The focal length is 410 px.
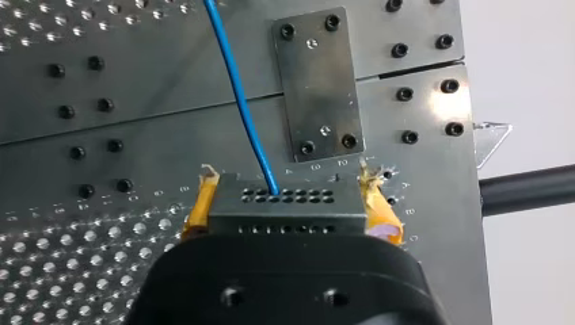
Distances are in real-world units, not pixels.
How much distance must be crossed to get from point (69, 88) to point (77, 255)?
13.0cm

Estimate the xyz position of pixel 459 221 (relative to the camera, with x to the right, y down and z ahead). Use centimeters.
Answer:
(13.2, 3.7, 31.9)

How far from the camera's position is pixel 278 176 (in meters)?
0.325

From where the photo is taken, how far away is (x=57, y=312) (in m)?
0.333

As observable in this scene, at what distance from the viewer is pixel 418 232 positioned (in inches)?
12.71

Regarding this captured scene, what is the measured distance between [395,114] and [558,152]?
145mm

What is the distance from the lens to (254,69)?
314 mm

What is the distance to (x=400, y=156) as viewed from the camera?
315 mm

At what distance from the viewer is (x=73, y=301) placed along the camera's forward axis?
1.087ft

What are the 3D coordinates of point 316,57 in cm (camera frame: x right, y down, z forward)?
(2.1, -8.7, 30.6)

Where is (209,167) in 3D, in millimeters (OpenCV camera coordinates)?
(-61, -5, 313)

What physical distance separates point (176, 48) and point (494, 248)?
1.024 ft

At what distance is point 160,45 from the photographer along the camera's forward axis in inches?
12.16

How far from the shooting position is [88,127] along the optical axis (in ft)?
1.032

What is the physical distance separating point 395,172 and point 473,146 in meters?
0.061

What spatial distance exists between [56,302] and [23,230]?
6.4 centimetres

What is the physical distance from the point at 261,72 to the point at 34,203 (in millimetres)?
207

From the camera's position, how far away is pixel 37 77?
311mm
